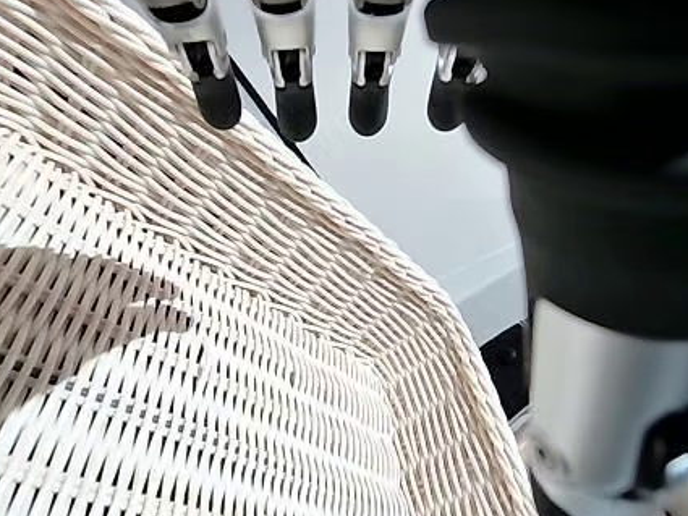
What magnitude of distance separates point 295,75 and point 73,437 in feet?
0.417

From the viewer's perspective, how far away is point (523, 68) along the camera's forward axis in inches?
2.19

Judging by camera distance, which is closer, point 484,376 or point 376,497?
point 376,497

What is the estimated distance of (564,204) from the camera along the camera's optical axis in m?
0.059

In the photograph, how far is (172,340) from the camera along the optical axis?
0.660 ft

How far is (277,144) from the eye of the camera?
0.737 ft

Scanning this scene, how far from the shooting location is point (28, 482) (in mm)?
134

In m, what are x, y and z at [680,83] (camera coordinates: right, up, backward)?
(0.030, 0.016, -0.049)

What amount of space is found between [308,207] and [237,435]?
108 millimetres

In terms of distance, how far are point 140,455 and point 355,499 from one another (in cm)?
11.1

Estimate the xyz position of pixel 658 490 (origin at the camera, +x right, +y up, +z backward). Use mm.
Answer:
(48, -36, -81)

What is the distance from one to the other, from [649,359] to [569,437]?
0.068ft

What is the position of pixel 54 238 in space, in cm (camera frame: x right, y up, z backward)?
(-10.7, 0.7, -18.0)

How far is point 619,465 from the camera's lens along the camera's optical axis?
7.8cm

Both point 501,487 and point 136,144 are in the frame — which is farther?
point 501,487

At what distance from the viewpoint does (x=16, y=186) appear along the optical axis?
0.584ft

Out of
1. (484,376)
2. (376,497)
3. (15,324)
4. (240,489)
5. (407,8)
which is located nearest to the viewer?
(407,8)

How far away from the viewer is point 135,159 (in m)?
0.208

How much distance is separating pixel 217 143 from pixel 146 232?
2.04 inches

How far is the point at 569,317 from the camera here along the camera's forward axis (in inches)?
2.69

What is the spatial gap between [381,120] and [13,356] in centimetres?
13.5

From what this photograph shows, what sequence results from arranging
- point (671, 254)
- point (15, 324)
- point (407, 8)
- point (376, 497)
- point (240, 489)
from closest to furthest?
point (671, 254) → point (407, 8) → point (15, 324) → point (240, 489) → point (376, 497)

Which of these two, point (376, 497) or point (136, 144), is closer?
point (136, 144)
